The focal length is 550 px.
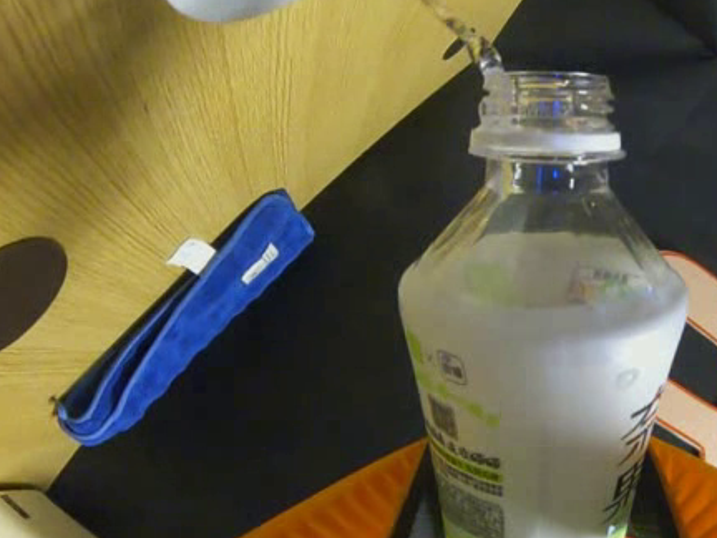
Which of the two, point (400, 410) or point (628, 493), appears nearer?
point (628, 493)

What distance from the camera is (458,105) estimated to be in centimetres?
64.2

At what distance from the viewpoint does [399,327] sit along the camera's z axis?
560mm

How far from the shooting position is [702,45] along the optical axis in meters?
0.653

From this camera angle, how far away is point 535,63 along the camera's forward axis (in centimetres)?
65.7

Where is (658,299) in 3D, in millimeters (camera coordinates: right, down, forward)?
(51, 7, 81)

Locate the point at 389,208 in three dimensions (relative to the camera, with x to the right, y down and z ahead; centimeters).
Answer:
(3.4, -7.7, 59.7)

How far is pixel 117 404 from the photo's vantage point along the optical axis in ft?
1.298

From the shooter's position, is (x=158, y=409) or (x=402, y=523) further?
(x=158, y=409)

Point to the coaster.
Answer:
(0, 298)

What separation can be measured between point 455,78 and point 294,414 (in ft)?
1.656

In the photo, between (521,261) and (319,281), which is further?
(319,281)

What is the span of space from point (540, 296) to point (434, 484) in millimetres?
76

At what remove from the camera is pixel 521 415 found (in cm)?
8.7

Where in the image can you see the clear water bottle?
(540, 362)

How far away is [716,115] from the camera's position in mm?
648

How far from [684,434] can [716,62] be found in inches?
27.01

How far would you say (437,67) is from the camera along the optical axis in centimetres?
56.7

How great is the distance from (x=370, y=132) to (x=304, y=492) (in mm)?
444
